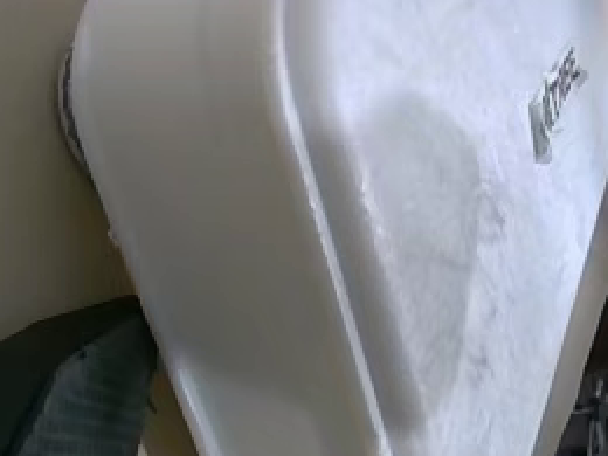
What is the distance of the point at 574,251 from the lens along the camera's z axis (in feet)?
0.521

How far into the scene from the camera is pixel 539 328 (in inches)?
5.29

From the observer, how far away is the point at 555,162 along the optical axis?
150mm

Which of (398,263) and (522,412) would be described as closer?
(398,263)

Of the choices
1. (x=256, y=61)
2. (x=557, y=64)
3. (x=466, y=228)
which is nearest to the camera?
(x=256, y=61)

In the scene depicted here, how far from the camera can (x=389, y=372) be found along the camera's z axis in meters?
0.086

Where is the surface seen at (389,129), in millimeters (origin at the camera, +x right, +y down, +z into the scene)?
(8, -9, 85)

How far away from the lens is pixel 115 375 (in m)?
0.082

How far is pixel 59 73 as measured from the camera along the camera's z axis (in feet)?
0.327

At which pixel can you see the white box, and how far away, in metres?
(382, 209), 0.083 metres

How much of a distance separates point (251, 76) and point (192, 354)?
28mm

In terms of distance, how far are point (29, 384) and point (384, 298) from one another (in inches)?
1.24

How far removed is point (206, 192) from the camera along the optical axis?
81mm

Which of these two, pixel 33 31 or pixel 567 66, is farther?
pixel 567 66

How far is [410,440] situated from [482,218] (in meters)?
0.033

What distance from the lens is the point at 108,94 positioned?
83mm

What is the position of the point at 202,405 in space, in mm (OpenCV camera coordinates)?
(-10, 18, 93)
